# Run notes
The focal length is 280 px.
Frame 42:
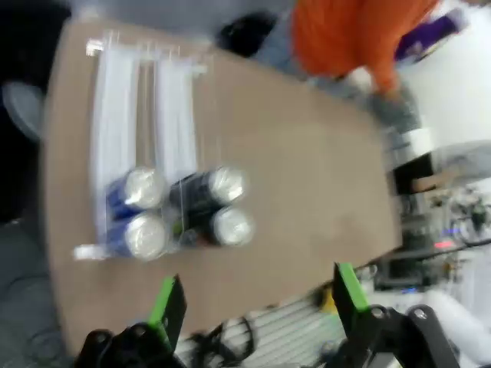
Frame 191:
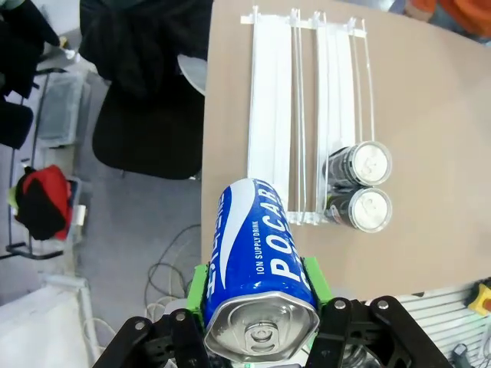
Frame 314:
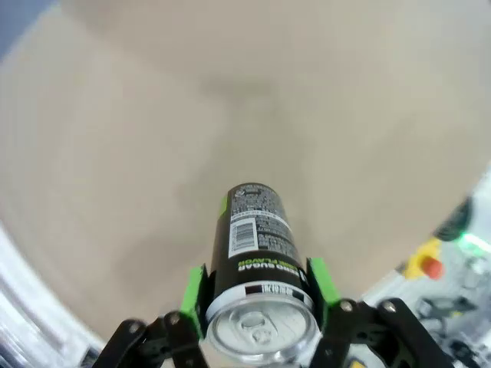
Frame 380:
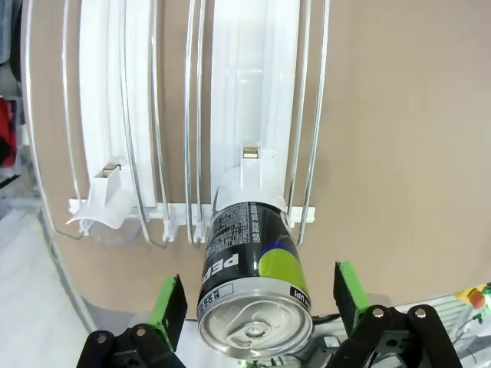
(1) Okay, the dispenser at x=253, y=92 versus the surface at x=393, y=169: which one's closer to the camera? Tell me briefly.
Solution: Closer: the dispenser at x=253, y=92
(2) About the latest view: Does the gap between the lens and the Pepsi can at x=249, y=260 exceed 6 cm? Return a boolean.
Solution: true
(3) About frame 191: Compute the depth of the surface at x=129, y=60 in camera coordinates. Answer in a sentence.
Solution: Its depth is about 76.0 cm.
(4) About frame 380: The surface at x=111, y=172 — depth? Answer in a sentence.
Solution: It's 20.5 cm away.
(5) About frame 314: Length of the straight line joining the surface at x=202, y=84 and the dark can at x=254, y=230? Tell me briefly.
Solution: 20.8 cm or so.
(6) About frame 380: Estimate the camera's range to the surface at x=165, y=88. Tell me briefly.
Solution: Maybe 20.5 cm.
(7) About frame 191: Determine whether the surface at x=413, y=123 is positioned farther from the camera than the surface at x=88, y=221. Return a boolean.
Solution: false
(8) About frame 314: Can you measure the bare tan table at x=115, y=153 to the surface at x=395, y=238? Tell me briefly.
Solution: Looks like 38.3 cm.
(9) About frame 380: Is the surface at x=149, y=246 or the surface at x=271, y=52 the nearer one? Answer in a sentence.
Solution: The surface at x=271, y=52 is closest.
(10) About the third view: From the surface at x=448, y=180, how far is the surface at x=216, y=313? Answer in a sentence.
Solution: I get 40.0 cm.
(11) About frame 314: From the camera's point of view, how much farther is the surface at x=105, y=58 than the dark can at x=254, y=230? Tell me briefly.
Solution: Around 11.8 cm, I think.
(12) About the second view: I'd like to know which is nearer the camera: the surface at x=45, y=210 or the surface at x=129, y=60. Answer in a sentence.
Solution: It looks like the surface at x=129, y=60 is nearer.
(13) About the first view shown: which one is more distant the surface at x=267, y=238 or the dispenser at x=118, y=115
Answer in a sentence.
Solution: The farther one is the surface at x=267, y=238.
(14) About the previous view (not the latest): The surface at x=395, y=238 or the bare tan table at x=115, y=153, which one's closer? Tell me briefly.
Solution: The bare tan table at x=115, y=153.
